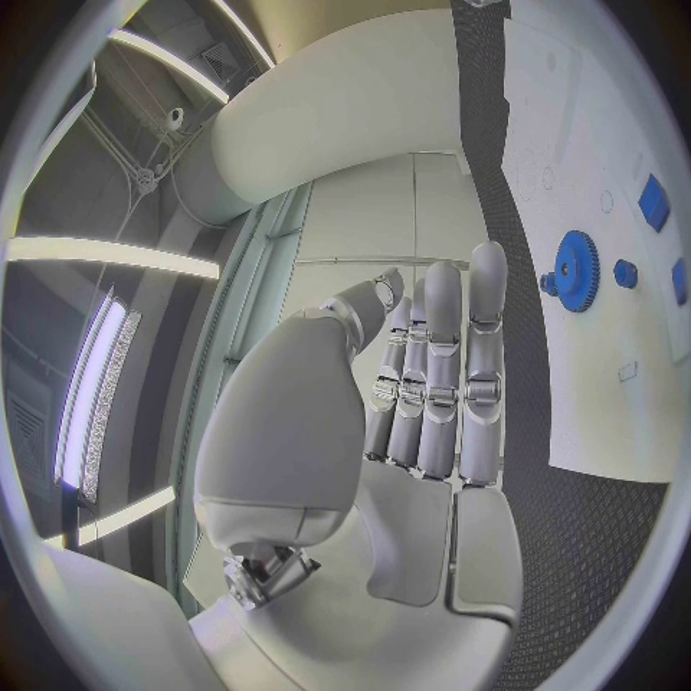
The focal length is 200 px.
pixel [269, 220] camera distance (feet) = 6.3
more distant: pixel [478, 179] or pixel [341, 249] = pixel [341, 249]
line length pixel [478, 179] to pixel [510, 389] (feet) = 1.3
pixel [356, 200] depth from viewpoint (feet) = 4.5
camera-nearest of pixel [510, 389] and pixel [186, 380] = pixel [510, 389]
